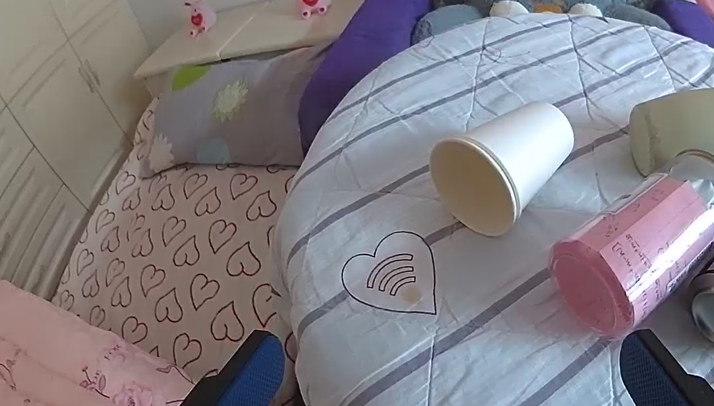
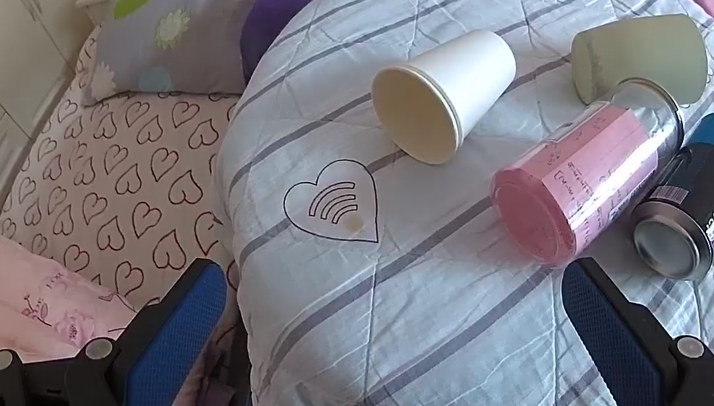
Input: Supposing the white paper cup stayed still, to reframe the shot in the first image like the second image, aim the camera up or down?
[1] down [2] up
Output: 1
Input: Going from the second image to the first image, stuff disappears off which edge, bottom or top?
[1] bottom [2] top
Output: 1
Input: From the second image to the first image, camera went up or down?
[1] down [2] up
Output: 2
